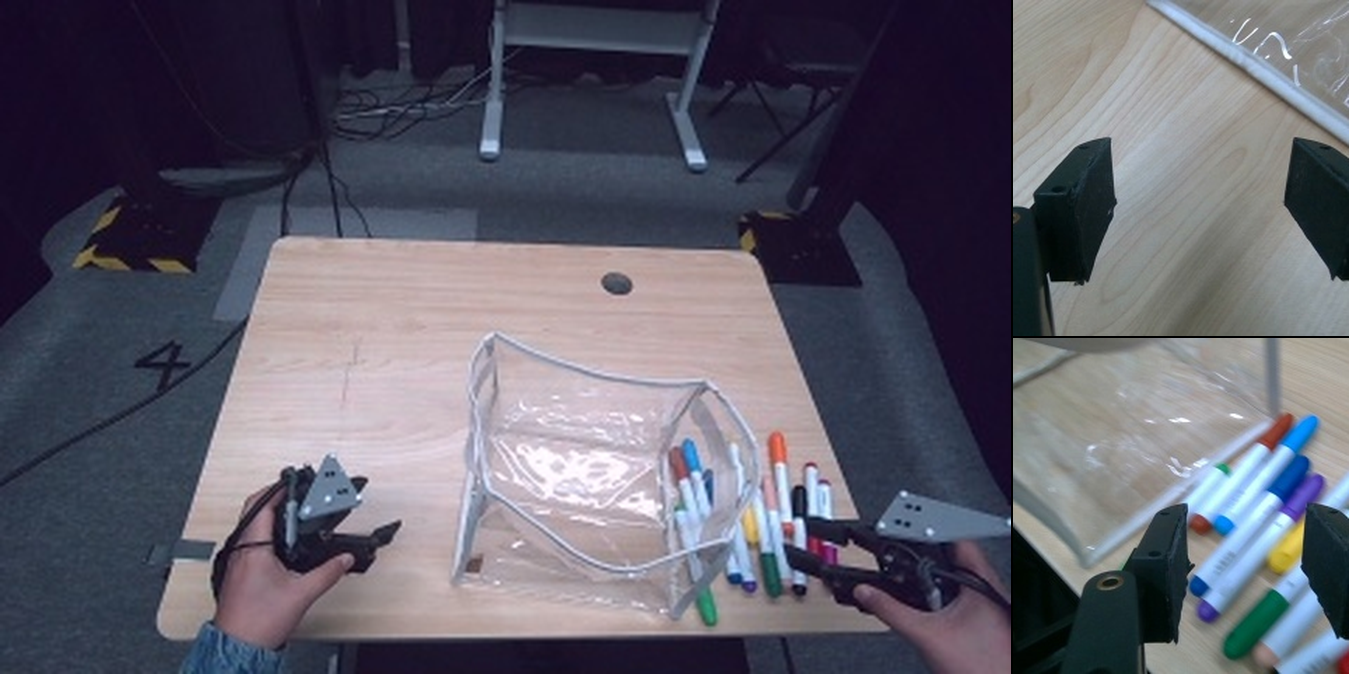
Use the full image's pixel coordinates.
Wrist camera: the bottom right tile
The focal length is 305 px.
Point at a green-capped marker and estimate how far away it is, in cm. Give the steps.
Position in the image: (1261, 623)
Endpoints: (1226, 656), (1280, 596)
Size in the image = √((1280 - 1226)² + (656 - 596)²) = 81 px
Real size ≈ 4.7 cm
Depth = focal length · real size / size in the image = 305 · 4.7 / 81 = 17.7 cm
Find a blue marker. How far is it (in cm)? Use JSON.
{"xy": [1254, 523], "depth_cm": 21.3}
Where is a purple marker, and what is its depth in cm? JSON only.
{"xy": [1261, 548], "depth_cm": 20.3}
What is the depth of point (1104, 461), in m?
0.265
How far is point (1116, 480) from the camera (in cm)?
25.5
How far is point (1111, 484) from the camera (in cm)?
25.3
